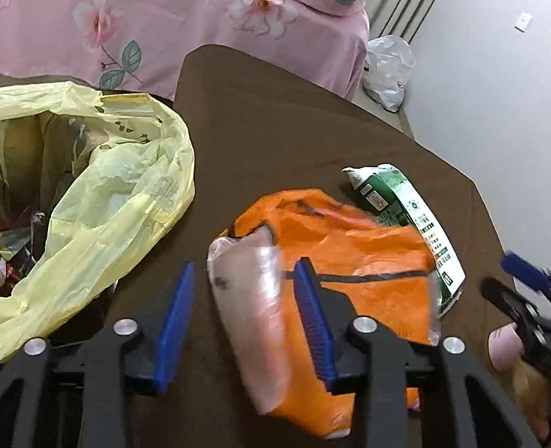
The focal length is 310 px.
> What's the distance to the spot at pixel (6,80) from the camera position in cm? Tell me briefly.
Roughly 49.4 centimeters.
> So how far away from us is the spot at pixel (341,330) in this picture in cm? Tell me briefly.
8.3 centimeters from the camera.
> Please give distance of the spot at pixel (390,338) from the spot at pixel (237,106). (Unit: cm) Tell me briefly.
Looks like 25.7 centimeters.
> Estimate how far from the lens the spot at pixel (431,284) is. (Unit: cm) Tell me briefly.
Its depth is about 17.5 centimeters.
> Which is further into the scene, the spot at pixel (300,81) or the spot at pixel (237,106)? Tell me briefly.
The spot at pixel (300,81) is deeper.
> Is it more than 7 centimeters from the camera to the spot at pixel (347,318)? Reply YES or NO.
YES
